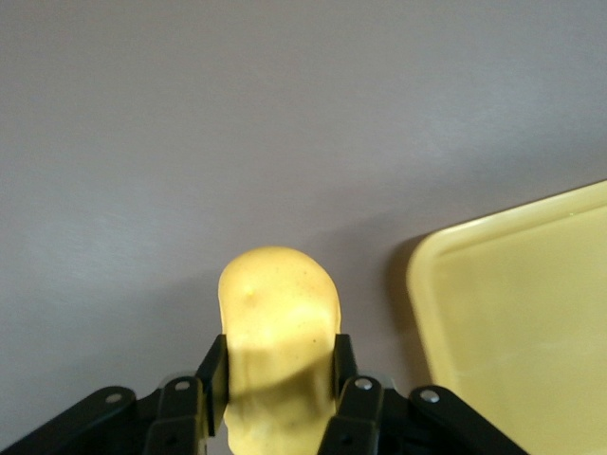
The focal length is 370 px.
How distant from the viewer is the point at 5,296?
284 millimetres

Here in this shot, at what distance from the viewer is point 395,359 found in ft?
0.968

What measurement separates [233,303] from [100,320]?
0.639ft

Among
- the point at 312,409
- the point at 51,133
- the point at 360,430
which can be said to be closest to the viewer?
the point at 360,430

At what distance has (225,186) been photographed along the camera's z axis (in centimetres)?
28.8

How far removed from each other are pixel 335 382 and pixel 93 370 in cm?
23.7

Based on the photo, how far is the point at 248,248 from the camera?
290 millimetres

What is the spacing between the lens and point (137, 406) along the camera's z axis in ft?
0.368

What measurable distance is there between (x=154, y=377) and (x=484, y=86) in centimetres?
35.1

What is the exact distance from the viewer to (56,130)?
0.284 metres

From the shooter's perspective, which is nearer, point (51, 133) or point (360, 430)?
point (360, 430)

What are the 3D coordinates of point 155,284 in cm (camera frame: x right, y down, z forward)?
(-11.9, 4.2, 28.8)

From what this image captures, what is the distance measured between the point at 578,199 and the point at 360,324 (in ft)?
0.662

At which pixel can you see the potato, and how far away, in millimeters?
(280,327), 142 millimeters

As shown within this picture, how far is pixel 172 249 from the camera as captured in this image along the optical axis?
288 millimetres

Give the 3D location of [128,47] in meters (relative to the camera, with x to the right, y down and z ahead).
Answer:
(-0.139, -0.144, 0.285)

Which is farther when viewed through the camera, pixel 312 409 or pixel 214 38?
pixel 214 38

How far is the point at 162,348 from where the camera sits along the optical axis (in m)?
0.289
